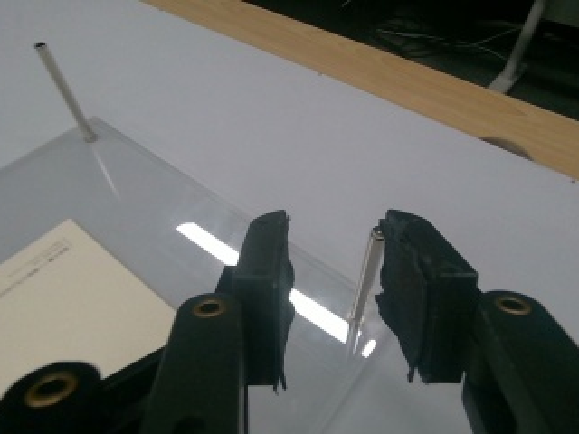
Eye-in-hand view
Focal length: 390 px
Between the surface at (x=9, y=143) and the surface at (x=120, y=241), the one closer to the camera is the surface at (x=120, y=241).
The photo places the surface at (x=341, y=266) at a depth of 8.2 inches.
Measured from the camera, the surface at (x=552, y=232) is 8.7 inches away.
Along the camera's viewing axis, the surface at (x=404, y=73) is 14.3 inches out.
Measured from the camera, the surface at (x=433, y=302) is 2.8 inches away.
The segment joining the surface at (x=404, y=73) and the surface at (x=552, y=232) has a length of 8.1 inches.
